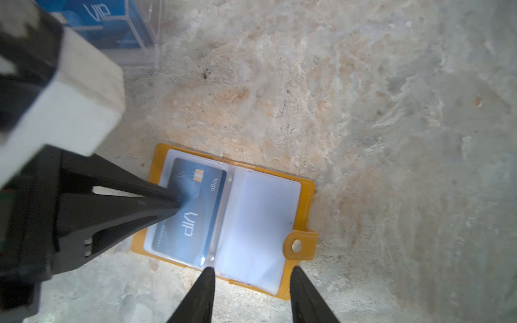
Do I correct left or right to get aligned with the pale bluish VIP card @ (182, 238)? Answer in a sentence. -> Aligning the TCP with the pale bluish VIP card @ (182, 238) requires a shift to the left.
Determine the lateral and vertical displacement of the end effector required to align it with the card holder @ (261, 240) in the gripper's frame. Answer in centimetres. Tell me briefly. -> Shift 1.3 cm right and 4.0 cm down.
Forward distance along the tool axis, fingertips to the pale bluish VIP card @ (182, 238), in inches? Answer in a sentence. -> Moving straight along its axis, the tool tip reaches the level of the pale bluish VIP card @ (182, 238) after 2.7 in.
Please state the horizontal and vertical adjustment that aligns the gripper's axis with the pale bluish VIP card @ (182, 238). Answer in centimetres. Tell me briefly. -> It's 6.2 cm left and 4.1 cm down.
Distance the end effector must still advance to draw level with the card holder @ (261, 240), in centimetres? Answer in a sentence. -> The remaining forward travel before the fingers are even with the card holder @ (261, 240) is 6.3 cm.
